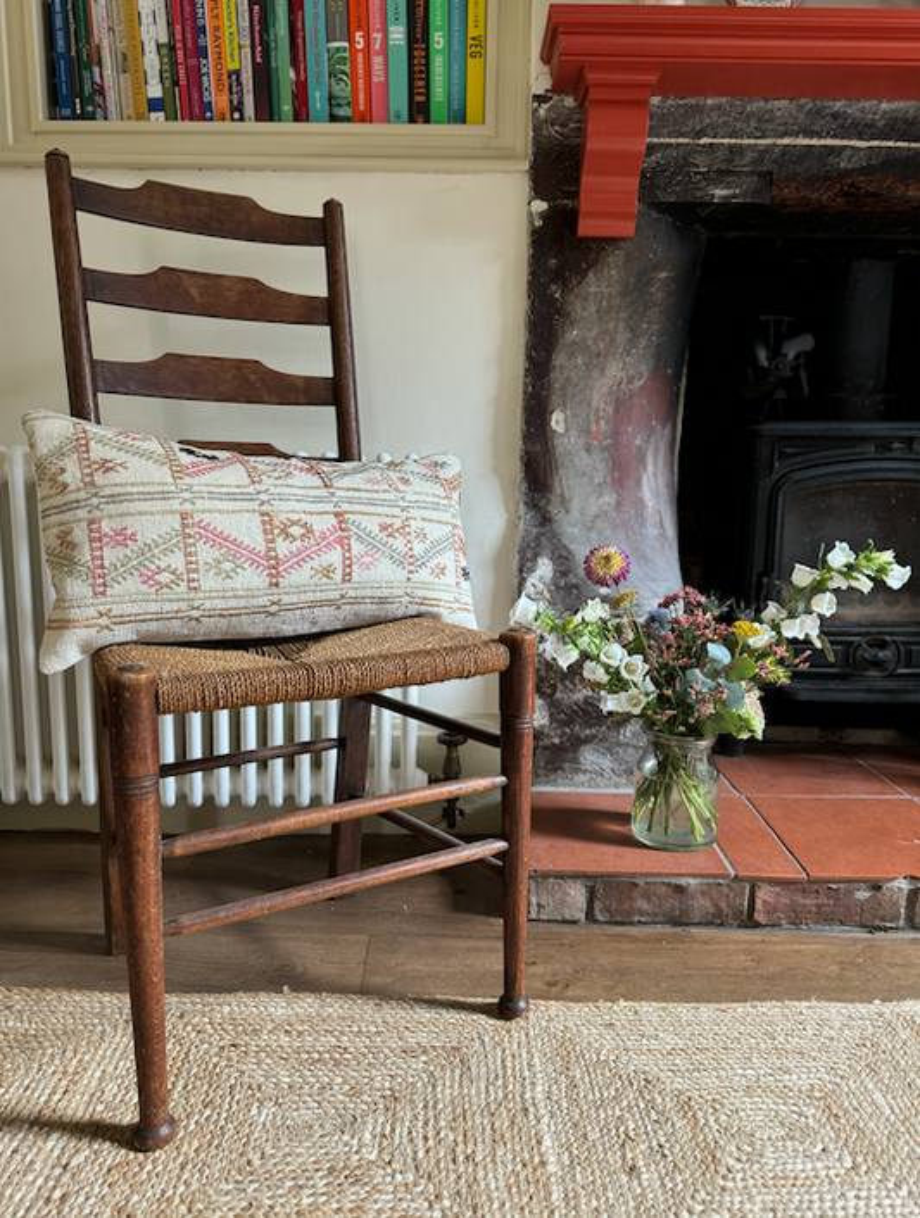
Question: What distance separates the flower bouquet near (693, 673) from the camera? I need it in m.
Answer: roughly 1.396 meters

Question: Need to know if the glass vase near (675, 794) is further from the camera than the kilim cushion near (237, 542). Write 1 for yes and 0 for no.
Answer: 1

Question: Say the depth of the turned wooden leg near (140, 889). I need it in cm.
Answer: roughly 103.4 centimeters

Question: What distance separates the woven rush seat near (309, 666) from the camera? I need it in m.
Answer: roughly 1.108 meters

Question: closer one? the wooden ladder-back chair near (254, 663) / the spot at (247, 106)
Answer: the wooden ladder-back chair near (254, 663)

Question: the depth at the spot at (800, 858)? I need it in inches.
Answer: roughly 58.5 inches

